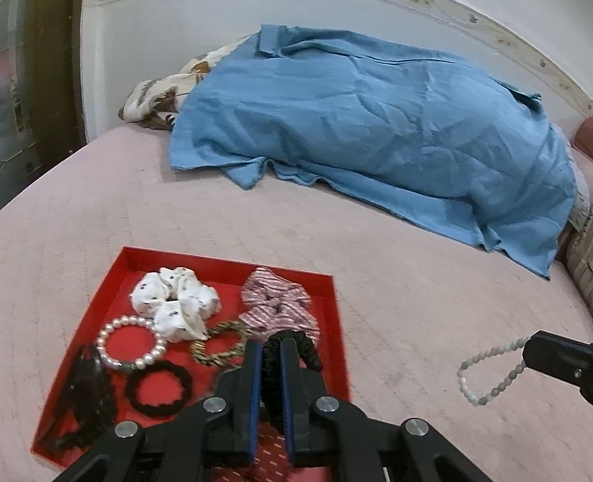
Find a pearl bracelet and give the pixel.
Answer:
[131,348]

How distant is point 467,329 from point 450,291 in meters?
0.070

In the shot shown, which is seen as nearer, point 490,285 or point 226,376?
point 226,376

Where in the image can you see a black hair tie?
(159, 388)

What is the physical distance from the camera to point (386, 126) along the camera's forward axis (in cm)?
50.6

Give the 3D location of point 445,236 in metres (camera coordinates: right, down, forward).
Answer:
(0.296, -0.015, 0.518)

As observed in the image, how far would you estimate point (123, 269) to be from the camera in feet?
0.898

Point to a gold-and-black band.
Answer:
[220,348]

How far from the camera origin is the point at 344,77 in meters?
0.576

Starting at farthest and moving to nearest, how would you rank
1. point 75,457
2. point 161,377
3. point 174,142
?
point 174,142, point 161,377, point 75,457

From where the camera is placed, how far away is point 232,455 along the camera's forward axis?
0.058 metres

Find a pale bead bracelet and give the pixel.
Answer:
(487, 374)

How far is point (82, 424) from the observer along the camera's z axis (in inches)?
5.20

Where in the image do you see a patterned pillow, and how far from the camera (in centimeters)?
(154, 95), 59.2 centimeters

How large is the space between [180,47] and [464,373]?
42.83 inches

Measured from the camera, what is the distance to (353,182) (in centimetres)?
55.9

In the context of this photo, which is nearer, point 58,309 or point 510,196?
point 58,309

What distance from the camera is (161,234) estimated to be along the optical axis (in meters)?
0.355

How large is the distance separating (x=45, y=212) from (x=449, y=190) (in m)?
0.766

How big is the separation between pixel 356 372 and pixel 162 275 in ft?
0.703

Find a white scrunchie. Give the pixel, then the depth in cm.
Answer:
(175, 303), 22.7 cm

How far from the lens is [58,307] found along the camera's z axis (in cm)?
22.5

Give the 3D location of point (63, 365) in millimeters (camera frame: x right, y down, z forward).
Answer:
(-181, 93, 154)
